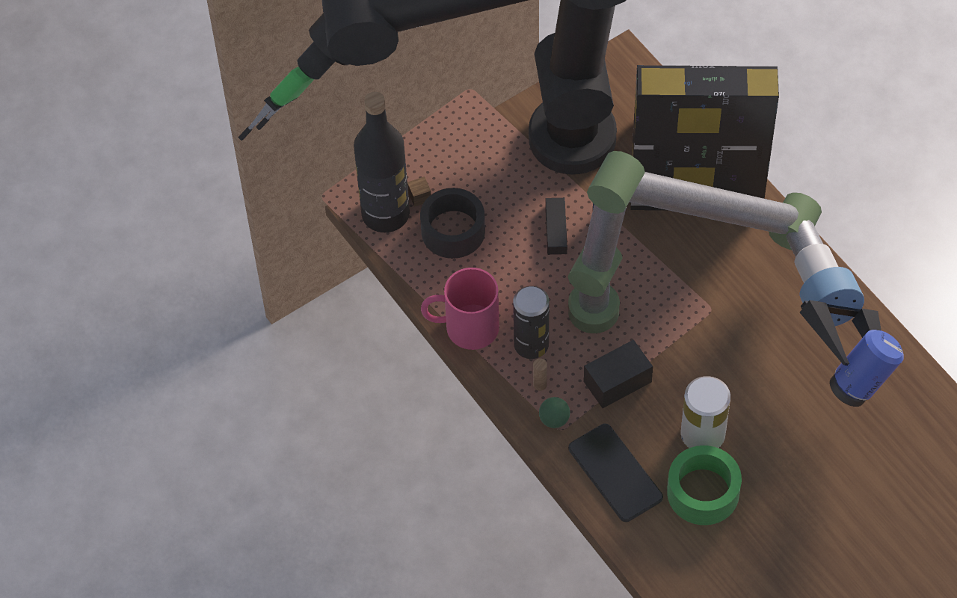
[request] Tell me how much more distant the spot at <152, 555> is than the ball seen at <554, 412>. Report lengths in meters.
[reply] 0.74
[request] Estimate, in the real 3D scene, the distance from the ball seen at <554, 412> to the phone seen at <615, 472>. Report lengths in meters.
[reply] 0.13
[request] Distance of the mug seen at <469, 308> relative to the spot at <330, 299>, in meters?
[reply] 0.91
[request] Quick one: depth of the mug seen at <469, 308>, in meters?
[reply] 3.75
